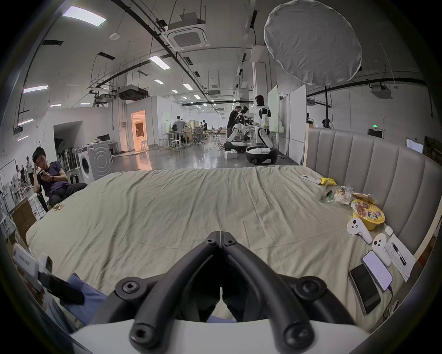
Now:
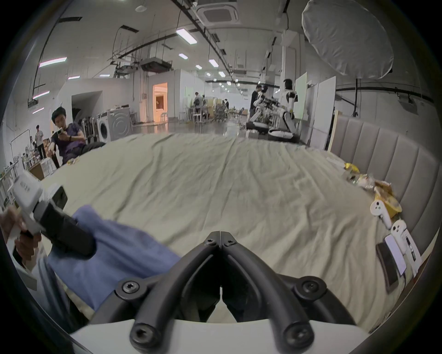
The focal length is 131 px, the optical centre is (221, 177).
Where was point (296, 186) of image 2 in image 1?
[261, 224]
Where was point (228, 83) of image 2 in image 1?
[204, 104]
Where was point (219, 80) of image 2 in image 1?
[195, 102]
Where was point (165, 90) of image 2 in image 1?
[143, 117]
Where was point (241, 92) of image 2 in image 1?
[217, 112]
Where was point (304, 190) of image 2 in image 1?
[270, 226]
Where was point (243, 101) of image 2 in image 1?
[220, 120]
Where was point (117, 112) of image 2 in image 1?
[97, 146]
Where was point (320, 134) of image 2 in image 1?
[297, 144]
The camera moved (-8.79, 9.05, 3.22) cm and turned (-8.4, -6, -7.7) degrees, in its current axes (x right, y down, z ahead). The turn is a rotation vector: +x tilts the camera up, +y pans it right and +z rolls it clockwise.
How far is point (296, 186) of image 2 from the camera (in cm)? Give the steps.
In image 1: (261, 224)
Lens distortion: too large to triangulate
Depth ≈ 38.8 cm
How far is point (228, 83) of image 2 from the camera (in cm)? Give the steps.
In image 1: (204, 104)
Lens distortion: too large to triangulate
Depth ≈ 572.6 cm
